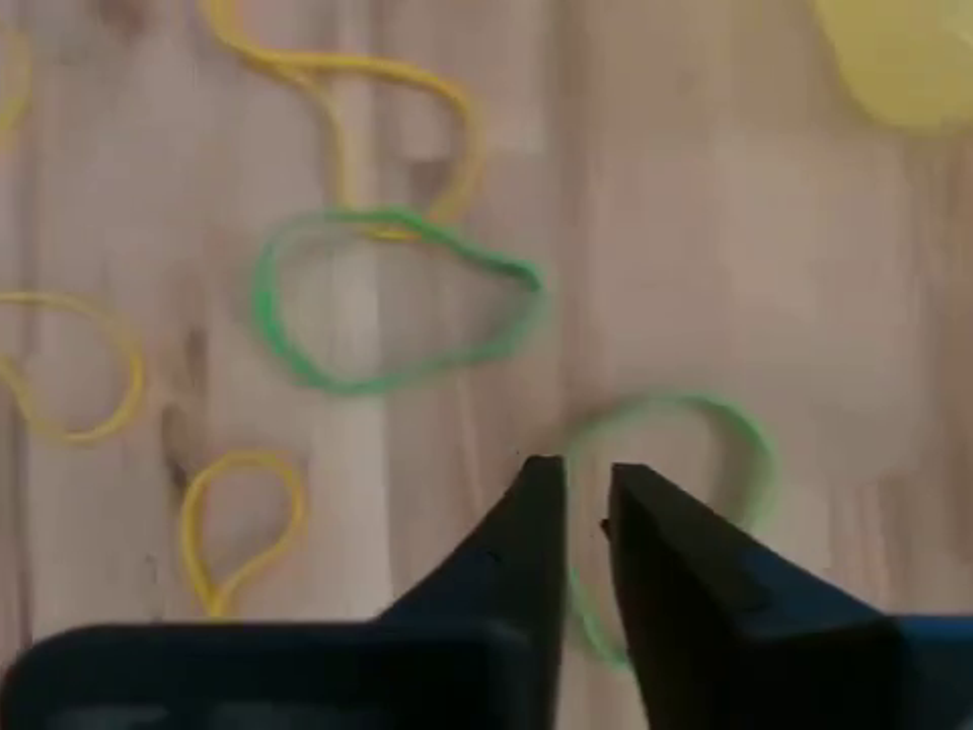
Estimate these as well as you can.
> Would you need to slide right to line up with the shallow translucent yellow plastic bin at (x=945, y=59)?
yes
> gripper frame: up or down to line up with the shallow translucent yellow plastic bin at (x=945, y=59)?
up
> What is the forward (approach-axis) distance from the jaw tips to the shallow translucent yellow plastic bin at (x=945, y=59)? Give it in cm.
~8.4 cm
